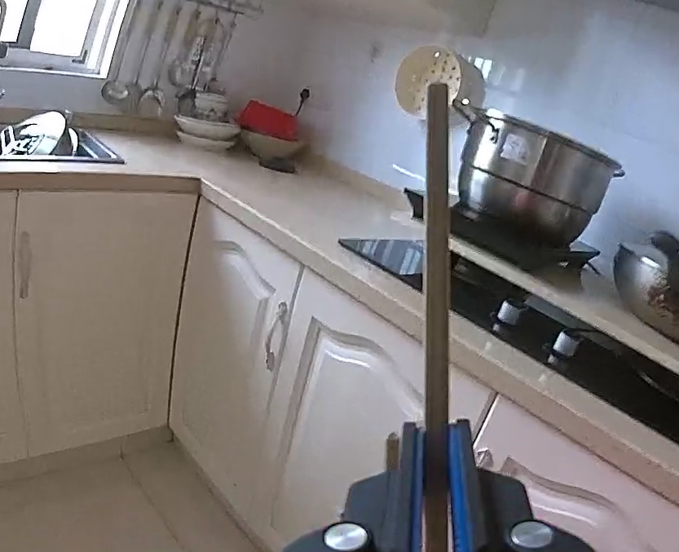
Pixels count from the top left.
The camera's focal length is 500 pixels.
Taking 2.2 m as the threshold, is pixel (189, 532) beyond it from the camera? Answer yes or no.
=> no
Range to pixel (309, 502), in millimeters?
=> 915 mm
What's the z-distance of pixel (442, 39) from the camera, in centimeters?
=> 130.6 cm
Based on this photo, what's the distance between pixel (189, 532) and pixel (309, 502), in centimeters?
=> 40.6 cm
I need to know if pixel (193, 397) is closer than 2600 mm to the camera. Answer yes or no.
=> yes
